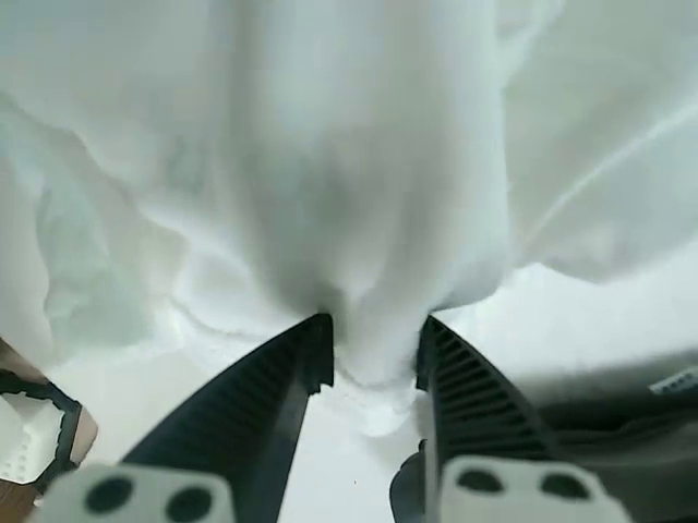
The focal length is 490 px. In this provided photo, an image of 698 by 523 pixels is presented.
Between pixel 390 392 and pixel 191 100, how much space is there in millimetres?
105

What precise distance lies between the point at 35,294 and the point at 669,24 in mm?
213

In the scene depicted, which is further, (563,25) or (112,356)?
(112,356)

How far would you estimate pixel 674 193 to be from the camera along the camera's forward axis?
0.11 m

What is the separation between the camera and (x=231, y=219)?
0.14 m

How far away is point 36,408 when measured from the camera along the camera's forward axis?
215 millimetres

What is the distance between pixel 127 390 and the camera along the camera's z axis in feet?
0.67

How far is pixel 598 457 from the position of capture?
5.31 inches

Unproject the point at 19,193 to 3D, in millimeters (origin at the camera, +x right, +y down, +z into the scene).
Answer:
(-113, -23, 163)

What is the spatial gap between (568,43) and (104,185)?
0.439ft

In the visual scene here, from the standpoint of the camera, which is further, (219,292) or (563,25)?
(219,292)

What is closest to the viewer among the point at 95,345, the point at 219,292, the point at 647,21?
the point at 647,21

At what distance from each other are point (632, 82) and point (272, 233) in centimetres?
9.6

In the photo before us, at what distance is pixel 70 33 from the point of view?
130mm

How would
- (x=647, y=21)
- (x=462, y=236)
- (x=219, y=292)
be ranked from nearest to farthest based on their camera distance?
1. (x=647, y=21)
2. (x=462, y=236)
3. (x=219, y=292)

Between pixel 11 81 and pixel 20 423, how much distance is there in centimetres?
14.2

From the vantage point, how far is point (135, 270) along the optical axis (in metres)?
0.17

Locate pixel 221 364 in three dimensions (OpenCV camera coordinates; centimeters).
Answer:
(-5.0, 3.7, 17.8)

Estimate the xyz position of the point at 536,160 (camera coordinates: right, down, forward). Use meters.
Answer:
(0.042, -0.024, 0.117)

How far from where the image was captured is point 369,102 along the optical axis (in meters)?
0.12

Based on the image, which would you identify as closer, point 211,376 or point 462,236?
point 462,236

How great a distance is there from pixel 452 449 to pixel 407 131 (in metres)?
0.07

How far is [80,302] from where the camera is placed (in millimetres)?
183
